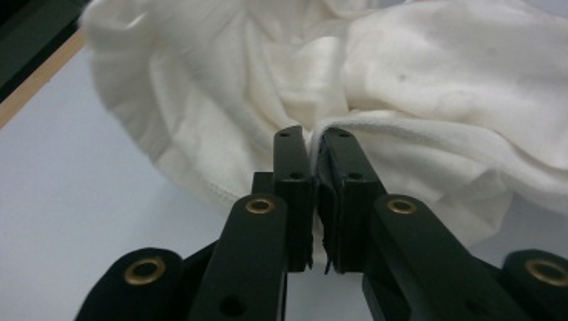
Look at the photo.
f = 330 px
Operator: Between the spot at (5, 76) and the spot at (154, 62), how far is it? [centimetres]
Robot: 171.3 cm.
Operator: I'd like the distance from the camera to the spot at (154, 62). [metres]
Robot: 0.137 m.
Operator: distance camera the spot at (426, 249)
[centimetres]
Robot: 6.1 cm.
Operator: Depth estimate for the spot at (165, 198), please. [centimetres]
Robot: 21.4 cm.
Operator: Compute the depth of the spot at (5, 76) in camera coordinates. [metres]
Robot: 1.402 m.
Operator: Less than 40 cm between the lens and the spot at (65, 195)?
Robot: Yes.
